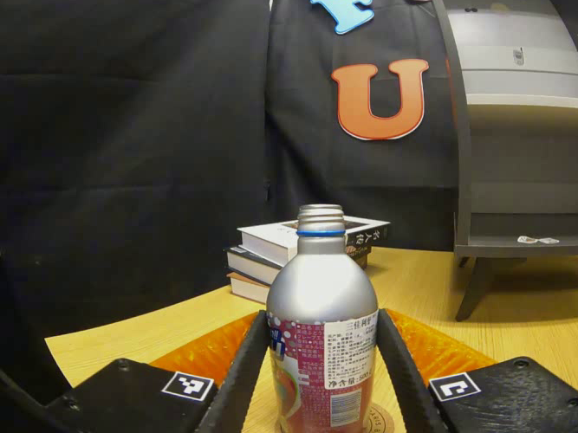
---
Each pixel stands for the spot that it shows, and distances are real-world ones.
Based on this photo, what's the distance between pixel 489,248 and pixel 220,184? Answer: ~74.9 cm.
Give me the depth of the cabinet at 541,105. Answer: ~18.9 cm.
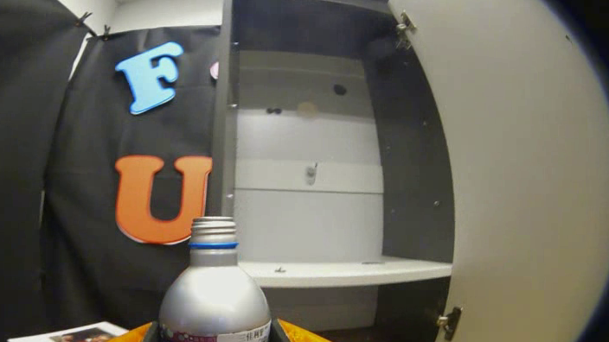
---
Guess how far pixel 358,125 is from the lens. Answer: ~69.9 cm.
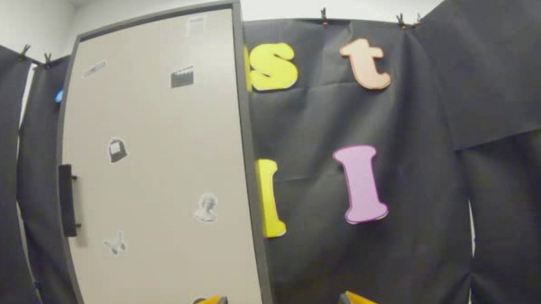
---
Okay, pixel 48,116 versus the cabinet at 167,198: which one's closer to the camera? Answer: The cabinet at 167,198.
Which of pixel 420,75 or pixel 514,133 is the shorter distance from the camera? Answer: Pixel 514,133.
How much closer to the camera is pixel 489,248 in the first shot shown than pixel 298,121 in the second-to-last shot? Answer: 41.4 cm.
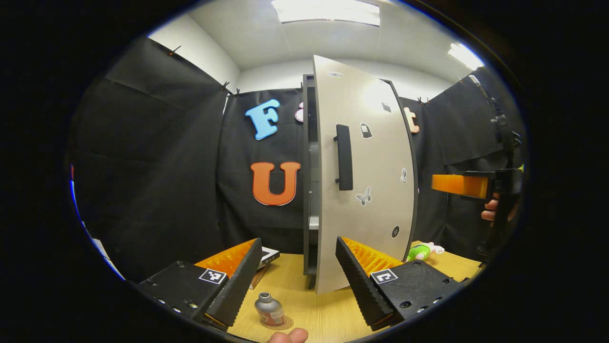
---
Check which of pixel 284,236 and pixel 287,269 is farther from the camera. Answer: Pixel 284,236.
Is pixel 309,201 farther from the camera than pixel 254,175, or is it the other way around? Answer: Pixel 254,175.
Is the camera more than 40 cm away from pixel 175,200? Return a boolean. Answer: True
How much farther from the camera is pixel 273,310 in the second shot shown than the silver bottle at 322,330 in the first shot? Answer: 37.8 cm.
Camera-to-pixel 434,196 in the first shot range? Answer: ~63.9 cm.
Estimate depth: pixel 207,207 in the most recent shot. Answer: ~76.8 cm.
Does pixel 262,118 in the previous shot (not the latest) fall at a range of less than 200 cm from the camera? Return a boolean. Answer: True
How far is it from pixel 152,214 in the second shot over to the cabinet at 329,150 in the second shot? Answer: ~50.9 cm.
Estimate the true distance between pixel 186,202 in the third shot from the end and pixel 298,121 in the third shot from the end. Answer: ~38.4 cm.
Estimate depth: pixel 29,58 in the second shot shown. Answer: ~49.0 cm.
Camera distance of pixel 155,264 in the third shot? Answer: ~40.3 cm.
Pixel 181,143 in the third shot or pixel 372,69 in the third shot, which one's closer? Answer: Pixel 181,143 in the third shot.
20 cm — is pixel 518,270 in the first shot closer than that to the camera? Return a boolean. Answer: False
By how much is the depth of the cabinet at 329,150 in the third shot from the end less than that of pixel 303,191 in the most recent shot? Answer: 19.4 cm.
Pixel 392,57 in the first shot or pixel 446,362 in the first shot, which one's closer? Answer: Pixel 446,362 in the first shot.
